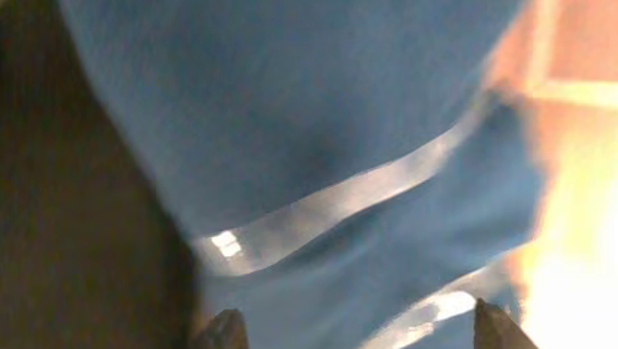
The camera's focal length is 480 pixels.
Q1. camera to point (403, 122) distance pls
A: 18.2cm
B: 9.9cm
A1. A

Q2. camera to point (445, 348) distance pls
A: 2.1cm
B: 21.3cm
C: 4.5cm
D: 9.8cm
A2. B

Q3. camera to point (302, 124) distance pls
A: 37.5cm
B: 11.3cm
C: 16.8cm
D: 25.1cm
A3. C

